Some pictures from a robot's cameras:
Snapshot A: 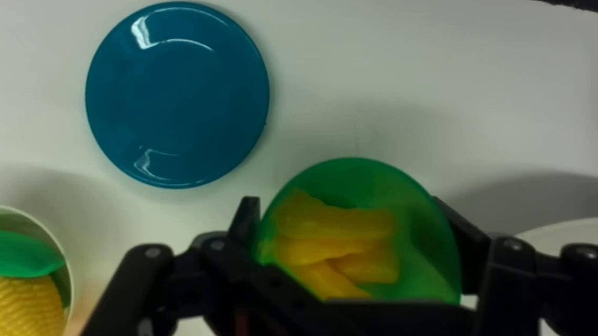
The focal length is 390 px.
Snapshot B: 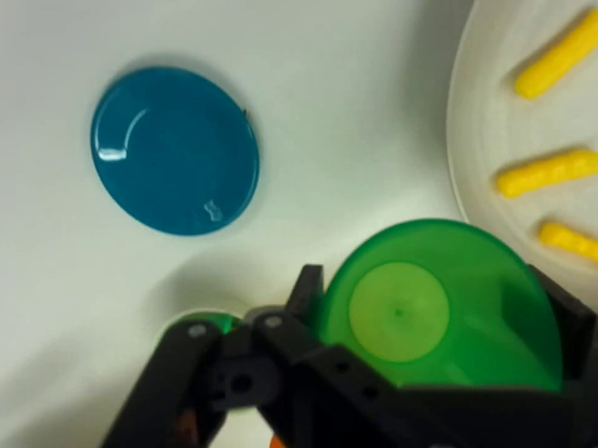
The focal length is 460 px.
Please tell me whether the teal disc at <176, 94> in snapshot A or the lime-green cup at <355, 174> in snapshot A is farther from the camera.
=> Probably the teal disc.
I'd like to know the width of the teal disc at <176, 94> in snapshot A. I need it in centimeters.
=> It measures about 9.8 cm.
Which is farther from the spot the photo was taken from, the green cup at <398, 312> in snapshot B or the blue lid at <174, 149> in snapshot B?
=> The blue lid is further.
